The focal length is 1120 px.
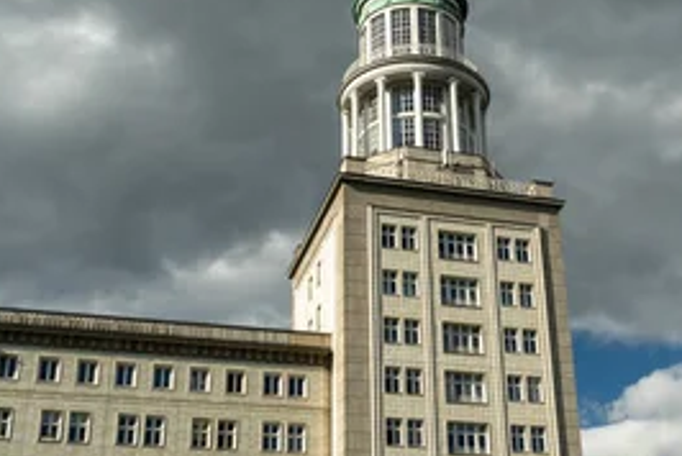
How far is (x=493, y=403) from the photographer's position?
6562 cm

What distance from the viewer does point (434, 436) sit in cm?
6387

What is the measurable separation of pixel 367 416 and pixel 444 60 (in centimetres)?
2639

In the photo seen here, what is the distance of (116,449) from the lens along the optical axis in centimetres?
6295

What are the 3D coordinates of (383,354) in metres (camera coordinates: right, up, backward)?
(2.50, -7.30, -65.26)

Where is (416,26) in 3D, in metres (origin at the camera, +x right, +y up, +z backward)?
(5.34, 14.17, -78.85)

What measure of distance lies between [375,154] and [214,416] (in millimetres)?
20768

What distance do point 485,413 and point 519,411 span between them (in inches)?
84.3

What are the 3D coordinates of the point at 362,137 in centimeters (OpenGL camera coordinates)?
(159, 637, -7912)

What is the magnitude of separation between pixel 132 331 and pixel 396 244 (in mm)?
15889

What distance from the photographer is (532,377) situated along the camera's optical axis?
67.2 meters

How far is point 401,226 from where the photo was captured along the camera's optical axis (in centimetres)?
6898

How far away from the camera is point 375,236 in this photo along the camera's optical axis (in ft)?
223

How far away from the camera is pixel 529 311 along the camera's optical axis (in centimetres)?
6914

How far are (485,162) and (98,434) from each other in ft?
99.6

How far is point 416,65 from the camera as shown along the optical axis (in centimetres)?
7671

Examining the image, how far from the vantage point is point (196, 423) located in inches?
2560

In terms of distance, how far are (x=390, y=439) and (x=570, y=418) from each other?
37.7ft
